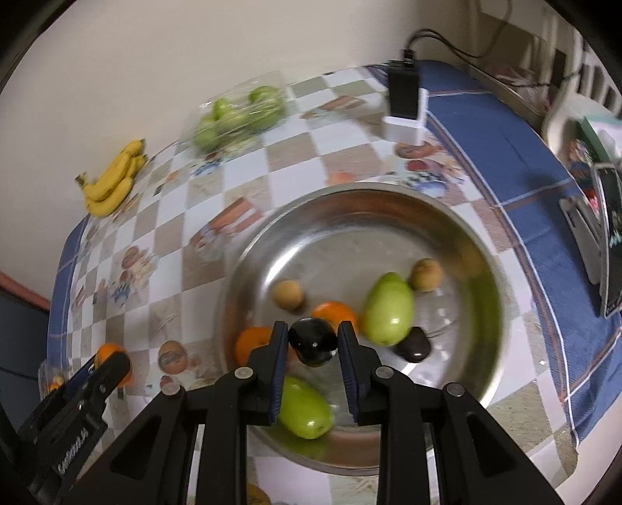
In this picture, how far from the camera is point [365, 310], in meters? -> 0.164 meters
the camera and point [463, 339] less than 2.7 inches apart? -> no
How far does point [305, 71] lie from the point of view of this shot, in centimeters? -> 35.1 centimeters
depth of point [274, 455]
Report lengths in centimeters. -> 15.9 centimeters
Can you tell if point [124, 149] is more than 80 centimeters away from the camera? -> no
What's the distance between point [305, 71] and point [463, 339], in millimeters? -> 501 millimeters
